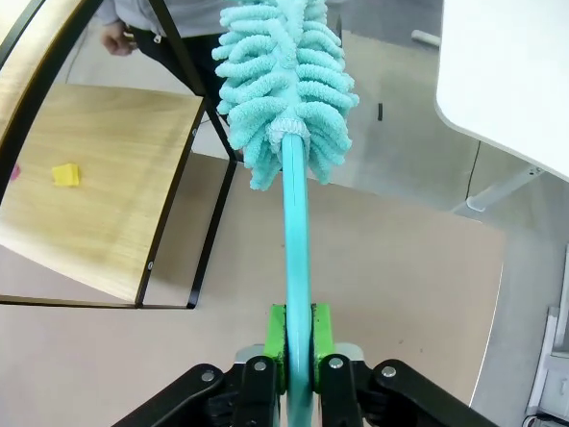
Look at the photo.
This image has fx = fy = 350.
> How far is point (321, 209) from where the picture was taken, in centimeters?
44.7 centimeters
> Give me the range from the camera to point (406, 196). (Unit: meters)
1.328 meters
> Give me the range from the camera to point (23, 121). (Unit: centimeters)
11.8 centimeters
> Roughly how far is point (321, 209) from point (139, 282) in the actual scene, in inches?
9.9 inches
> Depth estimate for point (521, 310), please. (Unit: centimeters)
117.8 centimeters
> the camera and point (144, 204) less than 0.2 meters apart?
No
